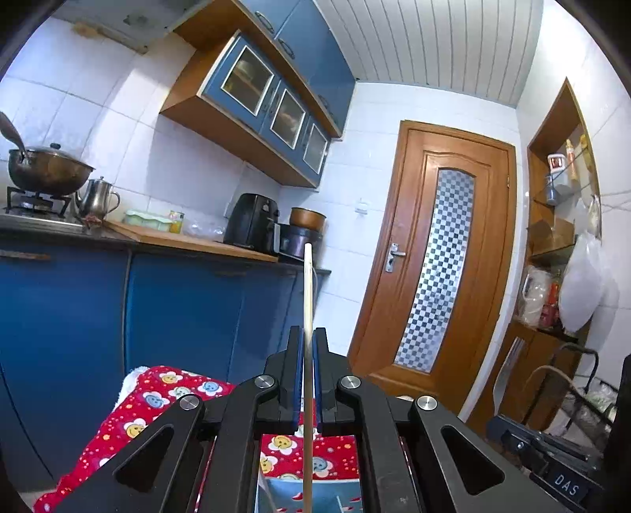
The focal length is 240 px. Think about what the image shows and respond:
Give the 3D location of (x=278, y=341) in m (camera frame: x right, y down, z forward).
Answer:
(-0.167, 0.373, 1.245)

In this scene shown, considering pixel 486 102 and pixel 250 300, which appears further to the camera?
pixel 486 102

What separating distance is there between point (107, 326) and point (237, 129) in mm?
922

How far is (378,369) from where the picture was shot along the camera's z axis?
1424mm

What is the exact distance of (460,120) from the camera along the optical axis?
4.144ft

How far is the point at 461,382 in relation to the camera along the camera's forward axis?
1.196m

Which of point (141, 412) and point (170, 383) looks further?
point (170, 383)

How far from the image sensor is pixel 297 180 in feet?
5.042

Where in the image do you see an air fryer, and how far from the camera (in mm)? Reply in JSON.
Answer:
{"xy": [252, 225], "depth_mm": 1135}

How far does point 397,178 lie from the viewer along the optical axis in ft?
4.714

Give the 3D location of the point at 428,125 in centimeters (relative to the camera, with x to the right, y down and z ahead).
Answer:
(83.2, -102.4, 135.2)

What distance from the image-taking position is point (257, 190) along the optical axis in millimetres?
1533

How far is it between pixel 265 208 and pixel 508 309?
4.907 ft

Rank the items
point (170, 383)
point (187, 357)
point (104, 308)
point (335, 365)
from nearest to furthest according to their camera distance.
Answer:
point (335, 365) → point (170, 383) → point (104, 308) → point (187, 357)

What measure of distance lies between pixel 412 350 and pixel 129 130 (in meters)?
1.879

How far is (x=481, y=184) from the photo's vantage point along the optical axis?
120.8 cm

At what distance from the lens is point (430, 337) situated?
51.98 inches

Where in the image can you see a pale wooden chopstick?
(308, 292)

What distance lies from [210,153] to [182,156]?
0.178 meters

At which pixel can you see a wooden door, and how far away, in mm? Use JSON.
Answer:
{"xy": [442, 253], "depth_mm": 1318}
